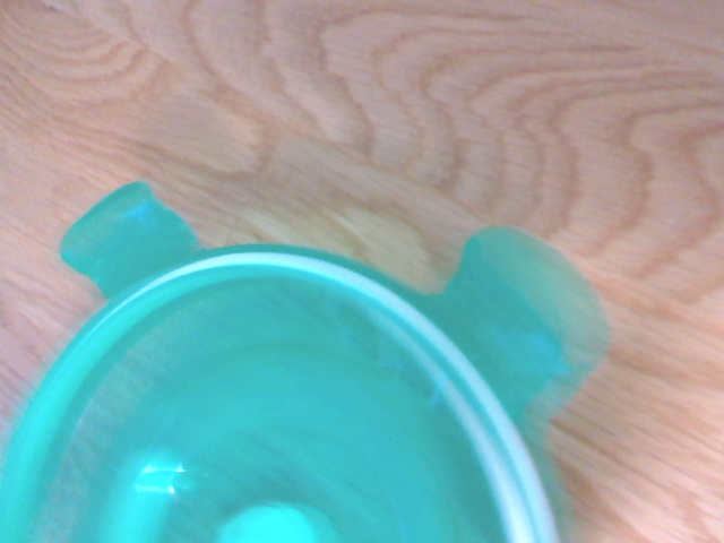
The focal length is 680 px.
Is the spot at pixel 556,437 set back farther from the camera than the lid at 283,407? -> no
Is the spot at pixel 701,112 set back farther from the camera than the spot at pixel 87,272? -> no
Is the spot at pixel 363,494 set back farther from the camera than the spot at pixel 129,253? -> no
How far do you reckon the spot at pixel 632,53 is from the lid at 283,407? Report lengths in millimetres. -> 128
